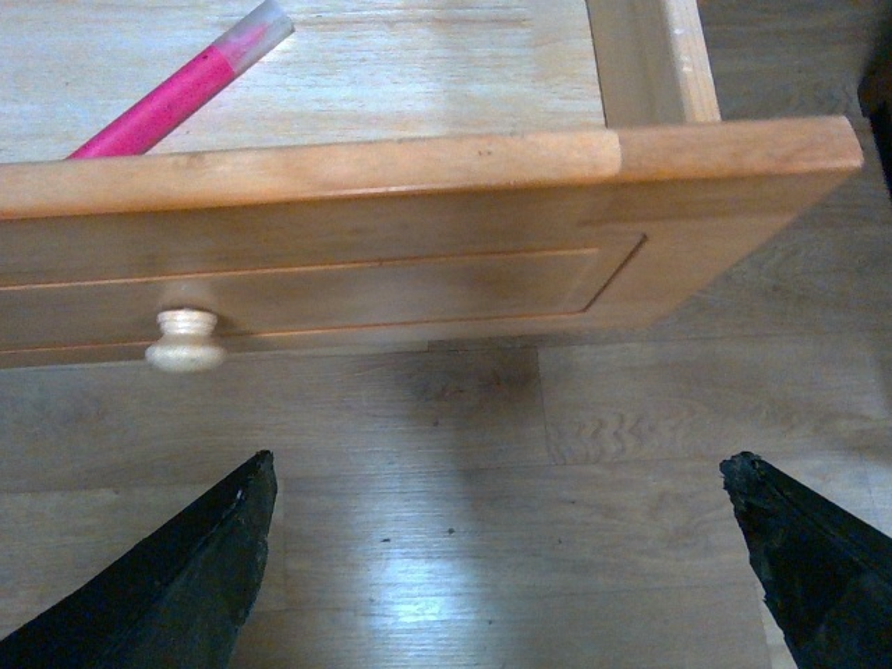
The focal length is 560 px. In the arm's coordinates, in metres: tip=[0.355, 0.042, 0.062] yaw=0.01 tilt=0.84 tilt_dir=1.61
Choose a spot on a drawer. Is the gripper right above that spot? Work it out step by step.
Drawer: at (420, 166)
Spot straight below the gripper: (466, 508)
Error right in the picture ≈ -0.014 m
Error up in the picture ≈ 0.065 m
Picture right, in the arm's axes = (cos(yaw), sin(yaw)) = (cos(0.01), sin(0.01)) = (1.000, 0.010)
Picture up, in the arm's axes = (-sin(yaw), cos(yaw)) = (-0.010, 1.000)
Move = error right × picture right + error up × picture up = -0.014 × (1.000, 0.010) + 0.065 × (-0.010, 1.000) = (-0.015, 0.065) m
New position = tip + move = (0.355, 0.042) + (-0.015, 0.065) = (0.340, 0.107) m
Distance to move = √((-0.015)² + 0.065²) = 0.067 m
Lined up (within 0.02 m)? 0.067 ≥ 0.02, so no
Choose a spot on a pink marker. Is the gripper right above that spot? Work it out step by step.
Pink marker: at (147, 124)
Spot straight below the gripper: (466, 508)
Error right in the picture ≈ -0.141 m
Error up in the picture ≈ 0.150 m
Picture right, in the arm's axes = (cos(yaw), sin(yaw)) = (cos(0.01), sin(0.01)) = (1.000, 0.010)
Picture up, in the arm's axes = (-sin(yaw), cos(yaw)) = (-0.010, 1.000)
Move = error right × picture right + error up × picture up = -0.141 × (1.000, 0.010) + 0.150 × (-0.010, 1.000) = (-0.142, 0.149) m
New position = tip + move = (0.355, 0.042) + (-0.142, 0.149) = (0.213, 0.191) m
Distance to move = √((-0.142)² + 0.149²) = 0.206 m
Lined up (within 0.02 m)? 0.206 ≥ 0.02, so no
